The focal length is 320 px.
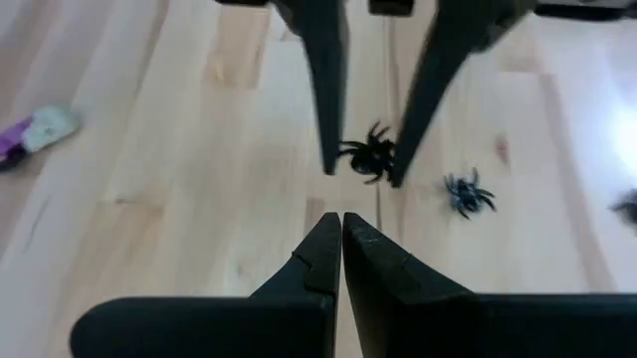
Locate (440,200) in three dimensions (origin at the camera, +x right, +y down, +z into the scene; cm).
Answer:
(7.8, 1.5, 20.0)

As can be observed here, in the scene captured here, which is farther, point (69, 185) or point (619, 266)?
point (69, 185)

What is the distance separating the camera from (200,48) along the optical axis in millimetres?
250

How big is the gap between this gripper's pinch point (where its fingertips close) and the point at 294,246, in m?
0.087

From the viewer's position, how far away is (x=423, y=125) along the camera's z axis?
0.384 ft

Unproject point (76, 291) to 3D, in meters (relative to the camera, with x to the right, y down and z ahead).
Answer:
(-0.135, 0.065, 0.181)

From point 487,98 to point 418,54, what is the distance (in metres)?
0.061

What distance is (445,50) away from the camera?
4.29 inches

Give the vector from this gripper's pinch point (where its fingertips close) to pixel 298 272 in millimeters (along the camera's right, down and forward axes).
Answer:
(-14, 1, -43)

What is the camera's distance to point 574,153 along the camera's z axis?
21.2 centimetres

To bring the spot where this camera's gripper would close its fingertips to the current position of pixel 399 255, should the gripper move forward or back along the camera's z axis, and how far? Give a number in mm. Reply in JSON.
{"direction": "back", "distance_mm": 34}

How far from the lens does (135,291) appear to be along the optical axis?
180 mm

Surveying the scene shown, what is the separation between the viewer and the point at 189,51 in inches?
9.83

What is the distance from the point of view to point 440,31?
0.350ft

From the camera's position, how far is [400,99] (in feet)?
0.754

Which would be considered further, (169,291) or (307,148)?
(307,148)

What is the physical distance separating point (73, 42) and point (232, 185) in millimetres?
186

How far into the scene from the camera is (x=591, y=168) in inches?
8.18

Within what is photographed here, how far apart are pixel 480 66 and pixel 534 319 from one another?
0.821 feet

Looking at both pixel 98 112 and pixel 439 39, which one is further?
pixel 98 112

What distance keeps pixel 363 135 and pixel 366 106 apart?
24 mm

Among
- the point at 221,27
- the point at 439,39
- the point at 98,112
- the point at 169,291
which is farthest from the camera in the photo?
the point at 221,27

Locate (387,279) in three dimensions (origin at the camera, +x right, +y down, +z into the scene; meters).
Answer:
(0.015, 0.021, 0.065)

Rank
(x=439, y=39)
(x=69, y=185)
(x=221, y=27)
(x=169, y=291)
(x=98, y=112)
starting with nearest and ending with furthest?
1. (x=439, y=39)
2. (x=169, y=291)
3. (x=69, y=185)
4. (x=98, y=112)
5. (x=221, y=27)

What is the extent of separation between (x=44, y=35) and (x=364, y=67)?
25.8 cm

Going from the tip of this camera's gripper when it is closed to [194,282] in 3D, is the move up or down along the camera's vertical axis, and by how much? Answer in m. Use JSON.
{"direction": "down", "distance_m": 0.042}

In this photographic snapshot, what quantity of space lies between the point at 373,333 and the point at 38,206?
0.227 metres
